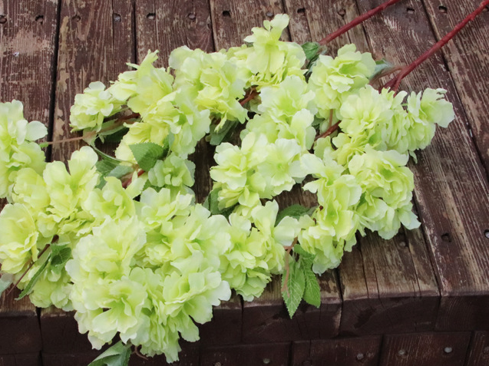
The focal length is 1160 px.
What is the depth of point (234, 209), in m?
1.377
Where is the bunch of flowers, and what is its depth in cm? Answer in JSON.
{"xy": [153, 207], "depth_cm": 130.0}
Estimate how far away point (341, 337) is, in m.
1.414
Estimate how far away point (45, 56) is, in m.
1.655
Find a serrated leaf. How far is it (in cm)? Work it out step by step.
Location: (294, 288)
Opposite edges: (291, 317), (296, 262)
Apparent span = sqrt((296 - 291)^2 + (317 - 262)^2) = 55 px
Physical span: about 6.3 cm
Depth = focal length * physical span / apparent span = 1160 * 6.3 / 55 = 132.9 cm
